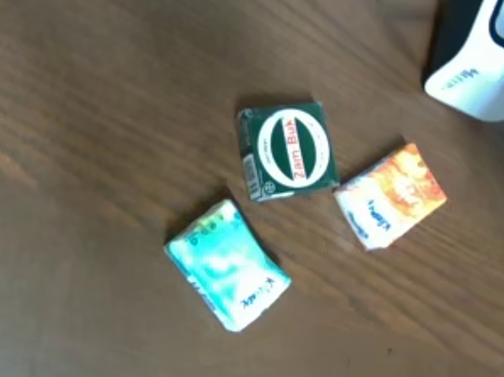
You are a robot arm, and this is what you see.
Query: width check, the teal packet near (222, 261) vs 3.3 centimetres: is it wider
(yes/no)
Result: Yes.
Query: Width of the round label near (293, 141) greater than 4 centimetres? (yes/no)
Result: Yes.
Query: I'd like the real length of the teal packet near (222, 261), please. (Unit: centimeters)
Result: End to end, the teal packet near (222, 261) spans about 7.6 centimetres.
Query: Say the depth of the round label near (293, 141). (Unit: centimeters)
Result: From where the picture was taken, the round label near (293, 141) is about 39.2 centimetres away.
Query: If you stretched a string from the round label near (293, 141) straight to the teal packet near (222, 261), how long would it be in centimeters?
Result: A string stretched from the round label near (293, 141) to the teal packet near (222, 261) would measure 10.5 centimetres.
